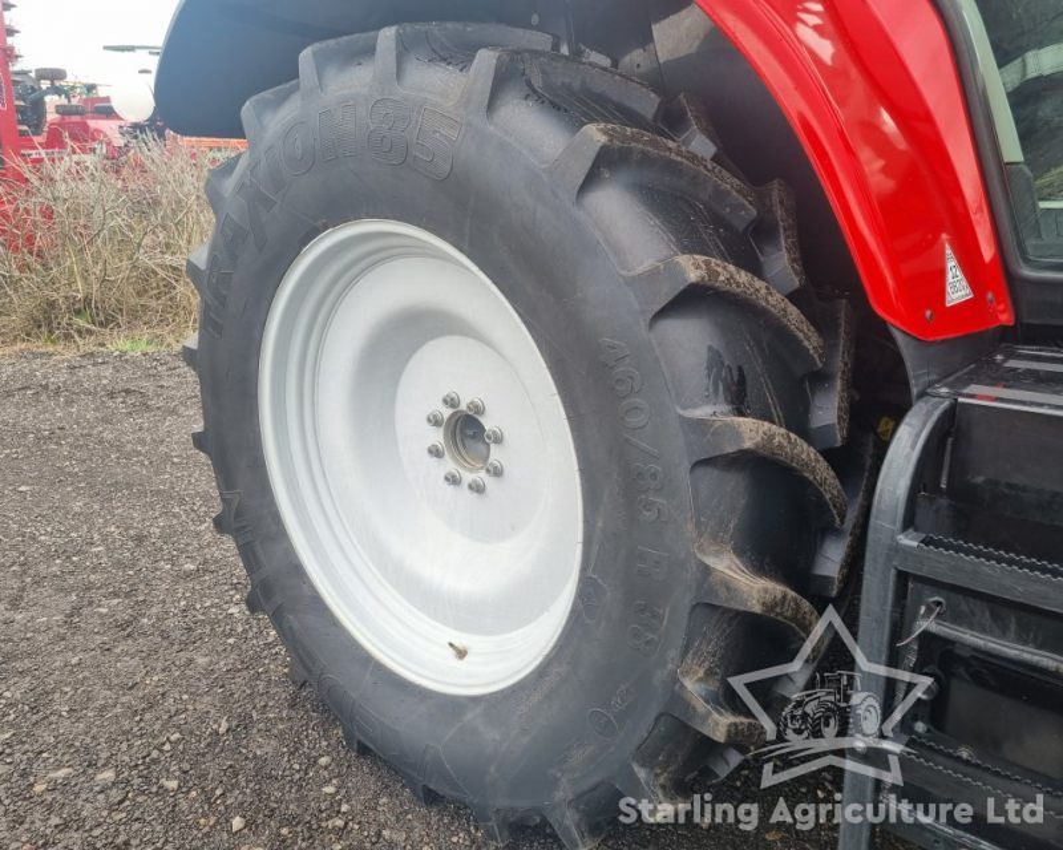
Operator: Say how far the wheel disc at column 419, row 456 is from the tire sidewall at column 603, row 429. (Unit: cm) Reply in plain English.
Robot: The Euclidean distance from the wheel disc at column 419, row 456 to the tire sidewall at column 603, row 429 measures 77.8 cm.
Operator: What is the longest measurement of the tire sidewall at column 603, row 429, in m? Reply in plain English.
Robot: Measured along its longest side, the tire sidewall at column 603, row 429 is about 1.382 m.
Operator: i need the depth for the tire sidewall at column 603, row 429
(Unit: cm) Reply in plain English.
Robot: Seen from the camera, the tire sidewall at column 603, row 429 lies at a depth of 251.0 cm.
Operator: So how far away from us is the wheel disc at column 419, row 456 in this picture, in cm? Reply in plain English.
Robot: The estimated depth of the wheel disc at column 419, row 456 from the camera is 318.3 cm.
